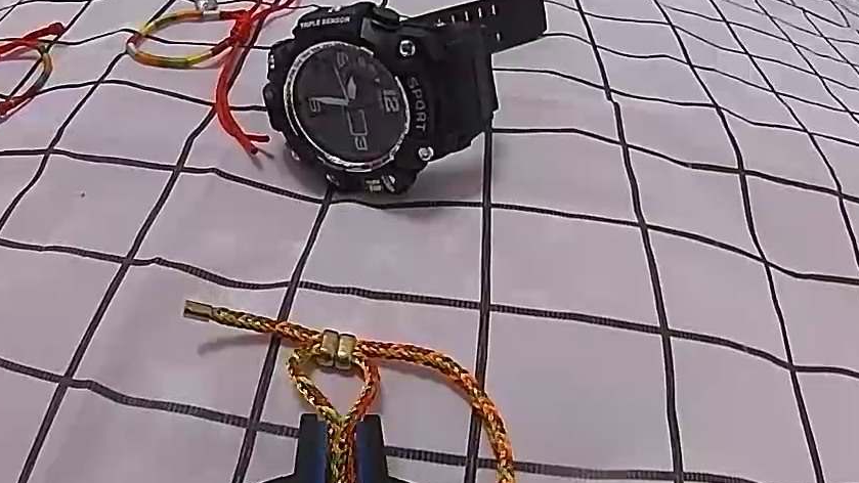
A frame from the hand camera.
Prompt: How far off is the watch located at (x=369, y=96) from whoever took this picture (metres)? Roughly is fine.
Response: around 0.16 metres

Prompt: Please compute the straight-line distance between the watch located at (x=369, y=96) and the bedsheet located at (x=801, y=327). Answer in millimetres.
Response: around 144 millimetres

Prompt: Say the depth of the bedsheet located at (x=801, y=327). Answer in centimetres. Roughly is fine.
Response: around 15 centimetres

